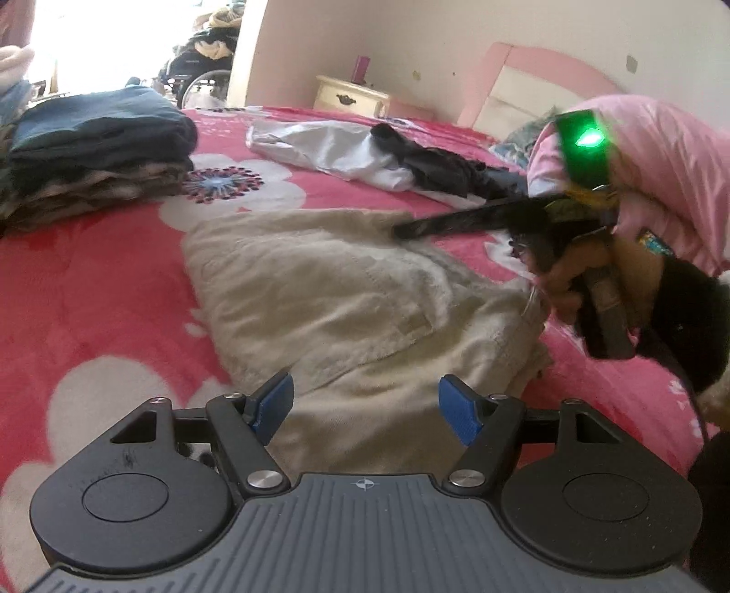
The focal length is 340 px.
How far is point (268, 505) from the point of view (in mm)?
52

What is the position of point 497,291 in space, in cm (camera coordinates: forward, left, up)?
(25.1, -10.0, 0.7)

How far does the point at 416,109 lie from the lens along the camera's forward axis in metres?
1.47

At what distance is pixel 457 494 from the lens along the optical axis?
0.06m

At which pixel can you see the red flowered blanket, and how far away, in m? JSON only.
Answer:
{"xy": [91, 297], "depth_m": 0.208}

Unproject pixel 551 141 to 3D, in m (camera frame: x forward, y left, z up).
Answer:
(0.460, -0.303, 0.263)

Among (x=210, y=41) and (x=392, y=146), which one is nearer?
(x=392, y=146)

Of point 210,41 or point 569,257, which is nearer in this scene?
point 569,257

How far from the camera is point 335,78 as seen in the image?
5.439 feet

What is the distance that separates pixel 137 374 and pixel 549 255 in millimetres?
294

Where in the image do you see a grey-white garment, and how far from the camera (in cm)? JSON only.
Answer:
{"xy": [329, 146], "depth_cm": 57.7}

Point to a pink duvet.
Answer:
(662,151)

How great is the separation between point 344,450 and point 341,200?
0.36 meters

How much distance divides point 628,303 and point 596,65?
145.8cm

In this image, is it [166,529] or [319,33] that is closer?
[166,529]

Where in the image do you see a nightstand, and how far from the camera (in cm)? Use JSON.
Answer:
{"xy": [351, 98], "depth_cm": 147.2}

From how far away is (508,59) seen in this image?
1183mm

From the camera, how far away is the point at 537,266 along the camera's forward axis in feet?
0.76

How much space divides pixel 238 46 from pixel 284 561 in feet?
7.19

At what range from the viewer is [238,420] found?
0.270ft

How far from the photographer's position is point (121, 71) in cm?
145.0
